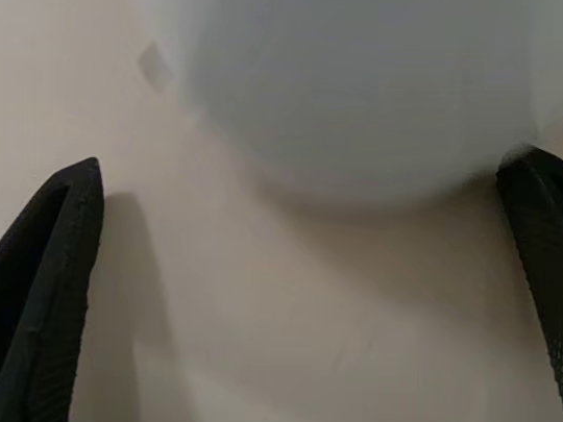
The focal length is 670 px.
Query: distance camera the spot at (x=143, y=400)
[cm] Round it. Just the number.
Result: 9
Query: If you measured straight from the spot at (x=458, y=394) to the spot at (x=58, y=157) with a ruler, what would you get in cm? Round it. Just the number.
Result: 7
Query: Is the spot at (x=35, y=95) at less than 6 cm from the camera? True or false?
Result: false
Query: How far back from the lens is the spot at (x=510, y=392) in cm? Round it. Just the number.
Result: 9
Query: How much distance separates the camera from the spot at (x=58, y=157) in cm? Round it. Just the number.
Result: 11
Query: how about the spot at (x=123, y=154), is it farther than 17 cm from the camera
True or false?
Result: false
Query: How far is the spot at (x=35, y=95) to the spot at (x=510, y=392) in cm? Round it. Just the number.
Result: 9
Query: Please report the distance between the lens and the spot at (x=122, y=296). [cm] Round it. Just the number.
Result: 10
